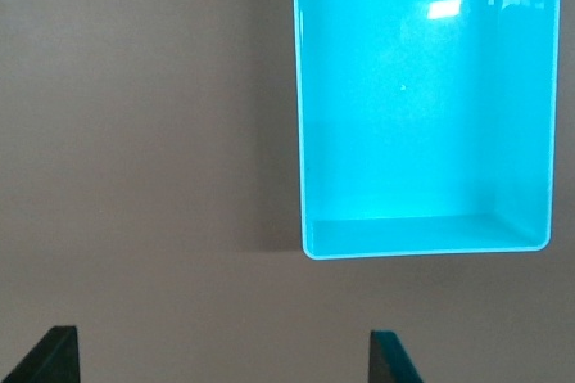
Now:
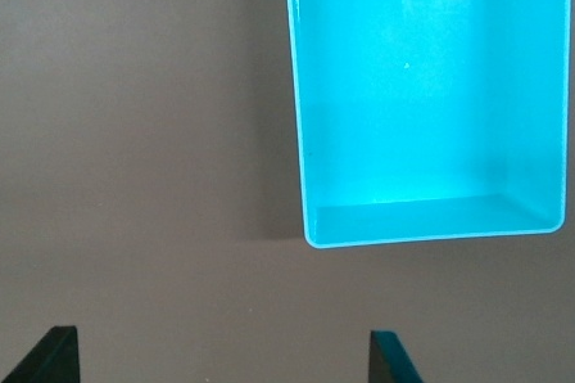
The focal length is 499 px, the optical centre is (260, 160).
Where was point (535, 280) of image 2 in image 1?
[521, 298]
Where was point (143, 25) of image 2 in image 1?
[151, 39]
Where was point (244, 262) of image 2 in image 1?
[240, 273]
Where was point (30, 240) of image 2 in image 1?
[29, 245]
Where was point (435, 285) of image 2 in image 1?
[425, 301]
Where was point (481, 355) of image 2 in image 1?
[468, 370]
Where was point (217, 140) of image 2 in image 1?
[219, 153]
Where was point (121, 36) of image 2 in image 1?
[130, 49]
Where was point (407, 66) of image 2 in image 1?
[404, 88]
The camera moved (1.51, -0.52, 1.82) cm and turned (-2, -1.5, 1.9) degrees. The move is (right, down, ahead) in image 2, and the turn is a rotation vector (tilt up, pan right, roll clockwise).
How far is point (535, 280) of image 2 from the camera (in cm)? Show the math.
Match in image 1: (521, 298)
Lens distortion: small
Without the rotation = (521, 298) rotated by (2, 1.5, -1.9) degrees = (540, 272)
Parallax in y = 272 - 280 = -8 px, too small to triangulate
Depth: about 57.2 cm
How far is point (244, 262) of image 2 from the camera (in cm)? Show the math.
Match in image 1: (240, 273)
Lens distortion: small
Without the rotation = (240, 273) rotated by (2, 1.5, -1.9) degrees = (257, 255)
Parallax in x = 257 - 244 = 13 px
Pixels from centre = 257 - 260 = -3 px
Depth = (focal length * move right - pixels from centre * move ahead) / parallax = (499 * 1.51 - (-3) * 1.82) / 13 = (753.49 - (-5.46)) / 13 = 758.95 / 13 = 58.4 cm
